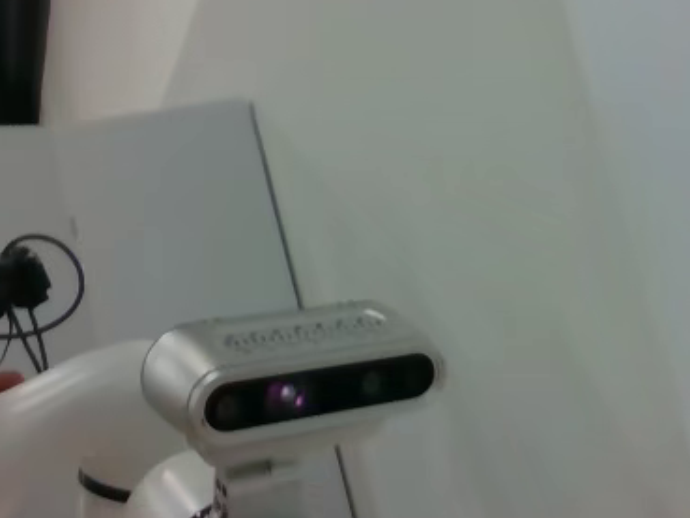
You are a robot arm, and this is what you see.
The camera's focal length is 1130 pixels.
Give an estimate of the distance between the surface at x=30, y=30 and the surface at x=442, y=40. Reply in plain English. About 4.31 m, straight-line.
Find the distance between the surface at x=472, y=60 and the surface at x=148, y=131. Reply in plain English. Somewhere around 1.05 m.
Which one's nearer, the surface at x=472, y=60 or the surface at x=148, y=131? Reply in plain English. It looks like the surface at x=472, y=60 is nearer.
